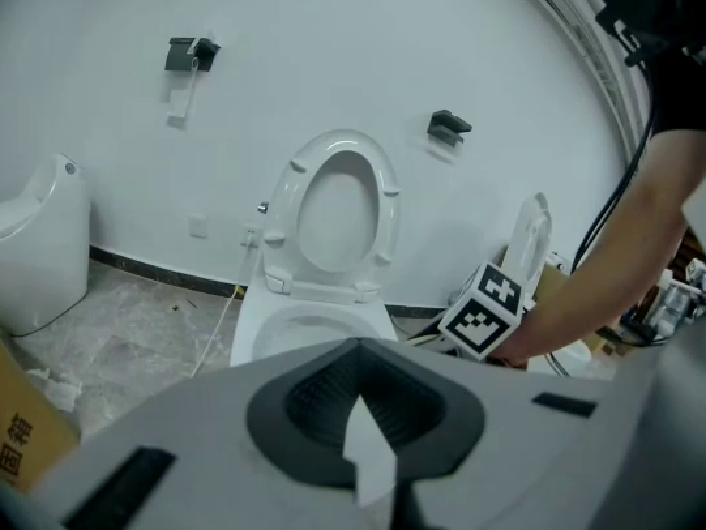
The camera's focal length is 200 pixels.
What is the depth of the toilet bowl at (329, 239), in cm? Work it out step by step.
True size ≈ 35.0 cm
Edge pixels: (260, 247), (393, 250)
Size in pixels = √((393 − 260)² + (250 − 247)²) = 133 px
Depth = focal length × true size / size in pixels = 200 × 35.0 / 133 = 52.6 cm
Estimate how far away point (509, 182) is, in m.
1.023
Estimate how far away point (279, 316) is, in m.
0.430
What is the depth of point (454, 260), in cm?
112.6
